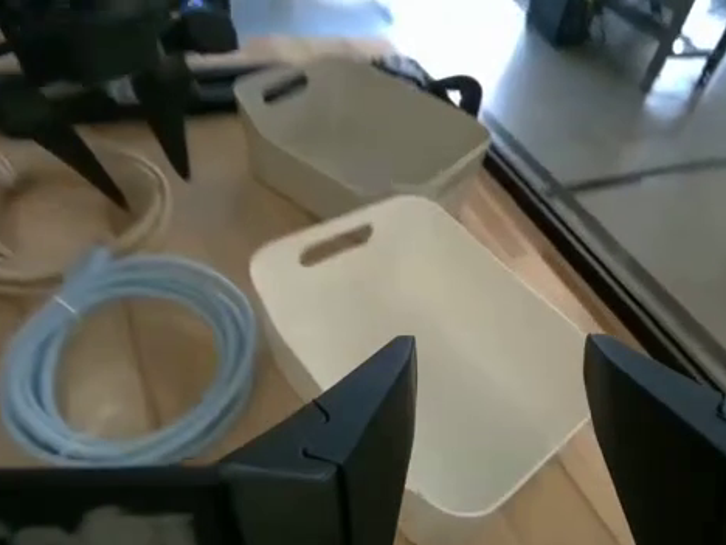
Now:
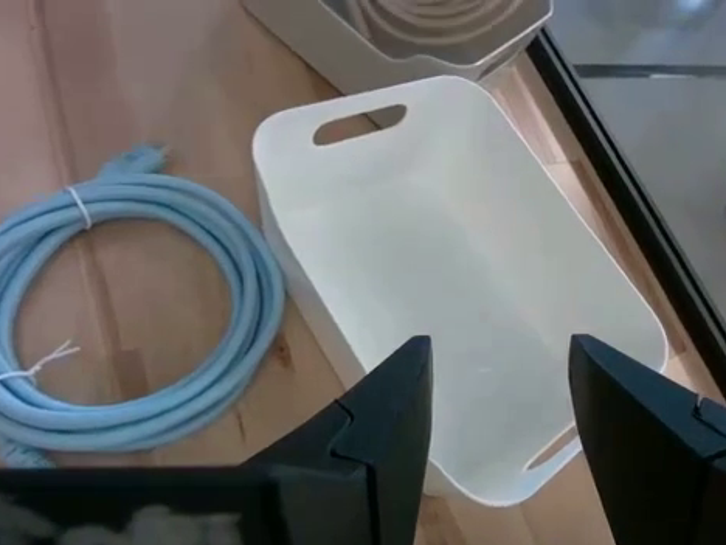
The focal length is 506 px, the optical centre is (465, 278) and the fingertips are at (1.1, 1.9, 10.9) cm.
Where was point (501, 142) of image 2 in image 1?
[457, 243]
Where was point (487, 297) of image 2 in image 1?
[465, 367]
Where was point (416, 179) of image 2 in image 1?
[392, 283]
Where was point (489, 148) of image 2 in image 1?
[448, 250]
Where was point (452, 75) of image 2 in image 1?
[407, 194]
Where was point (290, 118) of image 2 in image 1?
[277, 247]
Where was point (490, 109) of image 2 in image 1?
[443, 218]
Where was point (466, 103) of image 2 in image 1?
[422, 215]
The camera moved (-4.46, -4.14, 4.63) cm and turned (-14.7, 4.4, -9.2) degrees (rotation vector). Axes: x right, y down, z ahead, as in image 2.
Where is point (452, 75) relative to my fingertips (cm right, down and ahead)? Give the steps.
Match in image 1: (407, 194)
Lens distortion: small
Without the rotation = (407, 194) rotated by (14.7, -4.4, 9.2) degrees = (387, 37)
Shift in x = 387 - 452 = -65 px
Pixels from centre = 387 - 465 = -78 px
Depth = (focal length * move right - pixels from centre * move ahead) / shift = (506 * (-4.46) - (-78) * 4.63) / (-65) = (-2256.76 - (-361.14)) / (-65) = -1895.62 / (-65) = 29.2 cm
Right of the camera = (x - centre x) * depth / focal length = (452 - 465) * 29.2 / 506 = -0.8 cm
Down from the camera = (y - centre y) * depth / focal length = (75 - 278) * 29.2 / 506 = -11.7 cm
From the fingertips = (right, down, depth) - fingertips = (-0.8, -11.7, 29.2) - (1.1, 1.9, 10.9) = (-1.9, -13.6, 18.3) cm
Would closing now pinch that exact spot? no
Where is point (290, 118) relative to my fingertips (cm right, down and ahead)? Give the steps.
Match in image 1: (277, 247)
Lens distortion: small
Without the rotation = (277, 247) rotated by (14.7, -4.4, 9.2) degrees = (238, 72)
Shift in x = 238 - 290 = -52 px
Pixels from centre = 238 - 465 = -227 px
Depth = (focal length * move right - pixels from centre * move ahead) / shift = (506 * (-4.46) - (-227) * 4.63) / (-52) = (-2256.76 - (-1051.01)) / (-52) = -1205.75 / (-52) = 23.2 cm
Right of the camera = (x - centre x) * depth / focal length = (290 - 465) * 23.2 / 506 = -8.0 cm
Down from the camera = (y - centre y) * depth / focal length = (118 - 278) * 23.2 / 506 = -7.3 cm
From the fingertips = (right, down, depth) - fingertips = (-8.0, -7.3, 23.2) - (1.1, 1.9, 10.9) = (-9.1, -9.2, 12.3) cm
Would closing now pinch that exact spot? no
